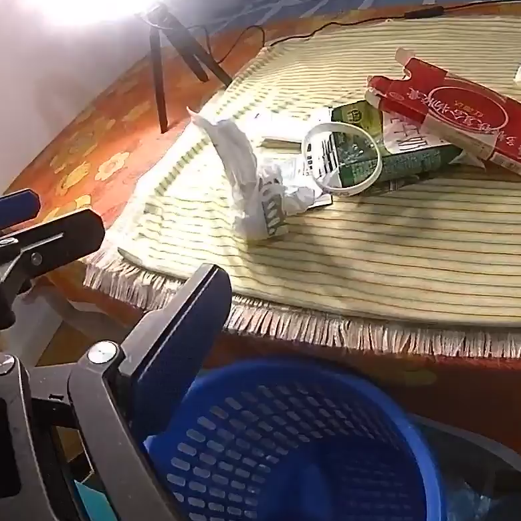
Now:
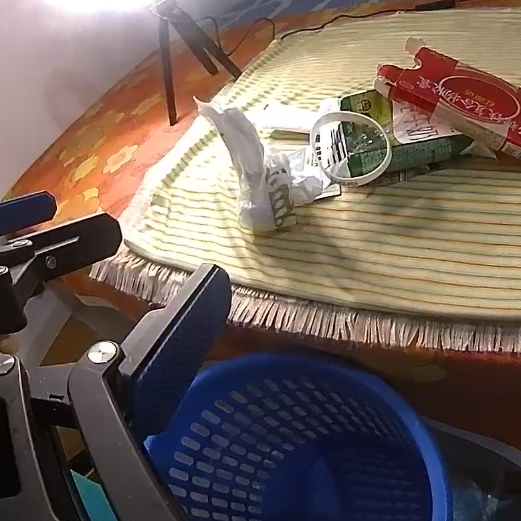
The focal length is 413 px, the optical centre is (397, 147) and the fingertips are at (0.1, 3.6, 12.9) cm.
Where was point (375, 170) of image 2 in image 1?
[366, 180]
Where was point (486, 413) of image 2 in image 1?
[476, 415]
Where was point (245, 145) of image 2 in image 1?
[238, 156]
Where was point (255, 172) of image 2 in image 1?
[249, 183]
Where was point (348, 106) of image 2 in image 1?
[339, 117]
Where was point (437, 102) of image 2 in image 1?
[426, 113]
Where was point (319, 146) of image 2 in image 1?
[310, 155]
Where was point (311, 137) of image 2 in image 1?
[303, 147]
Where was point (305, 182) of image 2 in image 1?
[297, 193]
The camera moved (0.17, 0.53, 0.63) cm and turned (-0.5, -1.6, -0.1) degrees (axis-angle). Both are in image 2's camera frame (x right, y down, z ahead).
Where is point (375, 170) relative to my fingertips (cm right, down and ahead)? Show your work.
In image 1: (366, 180)
Lens distortion: small
Corrected for the turn = (366, 180) rotated by (0.5, 1.6, 0.1) degrees = (378, 176)
Disparity in y = 176 − 170 = 6 px, too small to triangulate
Estimated depth ≈ 31.3 cm
Right of the camera = (x − centre x) × depth / focal length = (375 − 397) × 31.3 / 413 = -1.7 cm
Down from the camera = (y − centre y) × depth / focal length = (170 − 147) × 31.3 / 413 = 1.7 cm
From the fingertips = (right, down, depth) − fingertips = (-1.7, 1.7, 31.3) − (0.1, 3.6, 12.9) = (-1.8, -1.9, 18.4) cm
Between the fingers? no
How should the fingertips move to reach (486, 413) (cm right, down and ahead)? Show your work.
In image 1: (476, 415)
Lens distortion: too large to triangulate
Estimated depth ≈ 27.1 cm
Right of the camera ≈ 7.0 cm
Down from the camera ≈ 21.0 cm
From the fingertips = (right, down, depth) − fingertips = (7.0, 21.0, 27.1) − (0.1, 3.6, 12.9) = (6.9, 17.4, 14.2) cm
Between the fingers? no
